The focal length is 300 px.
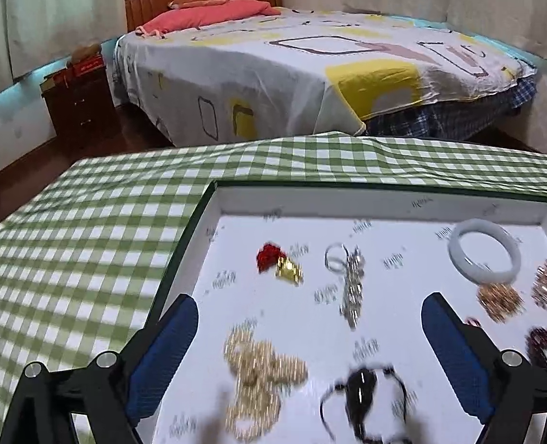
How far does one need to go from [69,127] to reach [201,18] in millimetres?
1081

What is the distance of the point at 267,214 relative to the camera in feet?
0.841

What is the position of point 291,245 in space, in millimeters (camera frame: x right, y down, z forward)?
(14, 18, 230)

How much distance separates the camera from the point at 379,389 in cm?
14.1

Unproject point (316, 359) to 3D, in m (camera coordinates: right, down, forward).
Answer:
(0.024, 0.081, 0.162)

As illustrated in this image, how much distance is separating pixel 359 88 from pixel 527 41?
4.297 feet

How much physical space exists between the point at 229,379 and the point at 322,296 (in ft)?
0.270

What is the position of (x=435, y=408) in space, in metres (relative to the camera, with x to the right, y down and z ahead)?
(0.088, 0.108, 0.125)

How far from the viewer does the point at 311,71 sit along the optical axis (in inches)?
15.16

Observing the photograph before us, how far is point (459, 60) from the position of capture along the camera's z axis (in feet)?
2.213

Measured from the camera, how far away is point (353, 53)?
482 millimetres

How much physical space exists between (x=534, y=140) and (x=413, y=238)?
161.3 cm

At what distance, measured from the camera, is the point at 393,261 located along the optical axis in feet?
0.681

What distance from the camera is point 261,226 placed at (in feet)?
0.814

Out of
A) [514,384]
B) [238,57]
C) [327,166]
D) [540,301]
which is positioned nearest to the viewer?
[514,384]

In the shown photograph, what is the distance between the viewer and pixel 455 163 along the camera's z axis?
1.115 feet

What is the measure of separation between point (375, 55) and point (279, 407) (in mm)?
565

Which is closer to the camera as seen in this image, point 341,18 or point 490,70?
point 490,70

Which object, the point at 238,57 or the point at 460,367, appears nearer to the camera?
the point at 460,367

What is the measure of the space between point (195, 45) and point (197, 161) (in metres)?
0.535

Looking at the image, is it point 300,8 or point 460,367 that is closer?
point 460,367

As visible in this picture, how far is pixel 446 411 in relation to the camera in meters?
0.122

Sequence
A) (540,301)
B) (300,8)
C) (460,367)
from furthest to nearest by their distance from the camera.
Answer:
(300,8), (540,301), (460,367)
